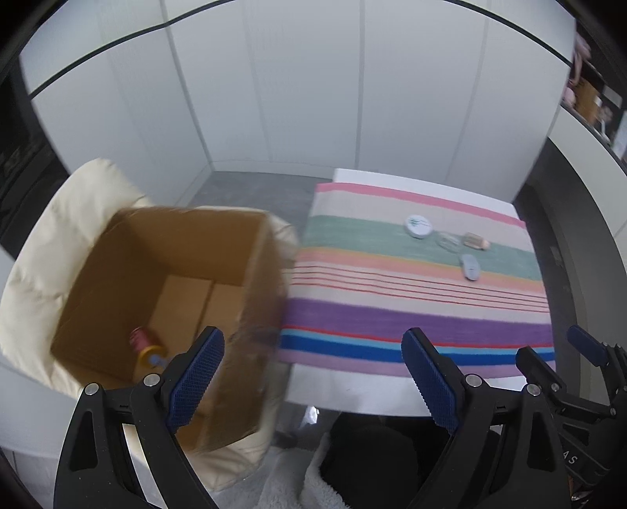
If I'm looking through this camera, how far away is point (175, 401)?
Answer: Looks like 6.1 cm.
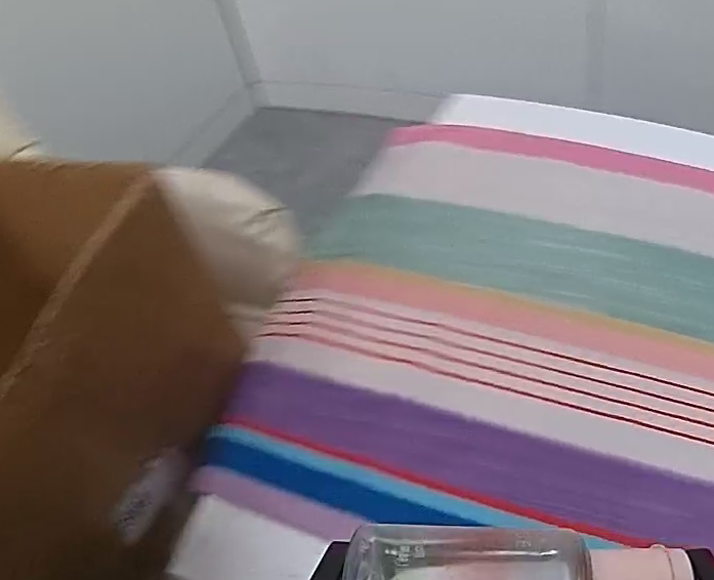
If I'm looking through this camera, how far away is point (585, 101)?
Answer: Looks like 115.5 cm.
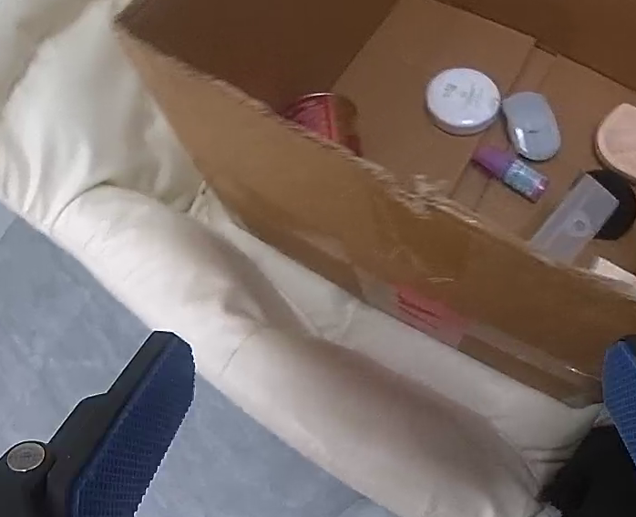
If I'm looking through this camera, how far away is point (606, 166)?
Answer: Looks like 38.9 cm.
